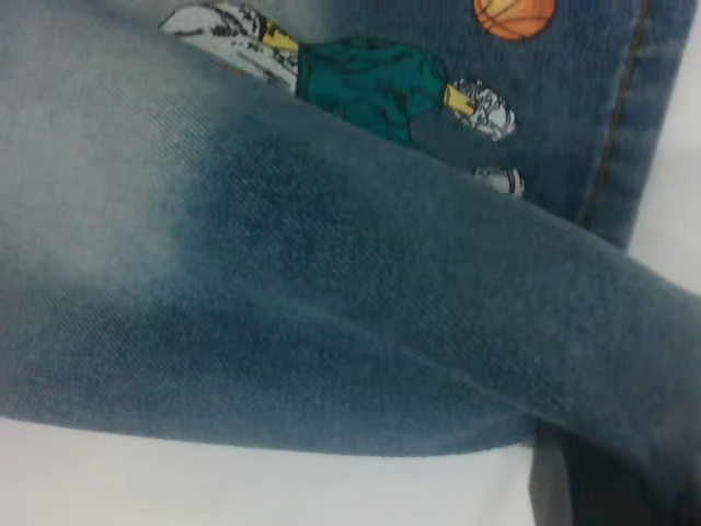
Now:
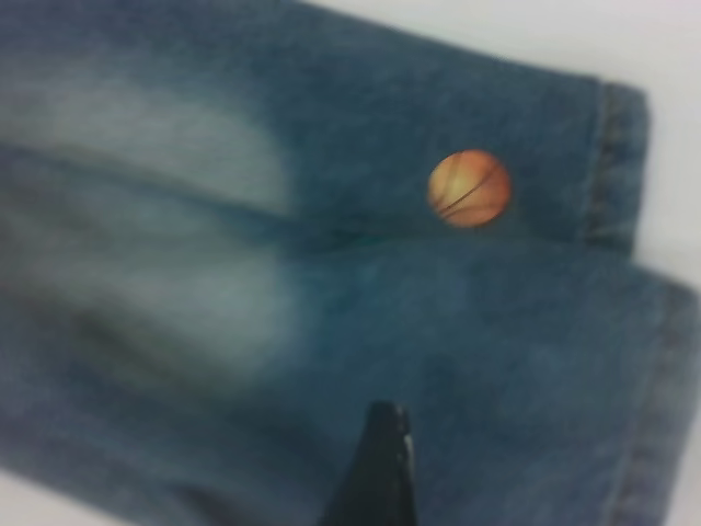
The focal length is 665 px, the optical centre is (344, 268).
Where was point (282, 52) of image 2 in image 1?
out of view
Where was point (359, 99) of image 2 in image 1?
out of view
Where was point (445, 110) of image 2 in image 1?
out of view
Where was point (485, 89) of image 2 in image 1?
out of view
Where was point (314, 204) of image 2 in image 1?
[349, 37]
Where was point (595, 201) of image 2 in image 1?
[643, 48]
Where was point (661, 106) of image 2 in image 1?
out of view
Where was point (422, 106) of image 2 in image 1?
out of view
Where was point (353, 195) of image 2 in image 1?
[390, 29]
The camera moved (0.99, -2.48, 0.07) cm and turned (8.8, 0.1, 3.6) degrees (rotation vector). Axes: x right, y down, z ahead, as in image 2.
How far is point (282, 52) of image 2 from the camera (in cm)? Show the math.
In image 1: out of view, so can't triangulate
Depth by eye ≈ 30.2 cm
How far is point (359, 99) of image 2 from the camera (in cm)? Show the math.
In image 1: out of view, so can't triangulate
Depth by eye ≈ 29.6 cm
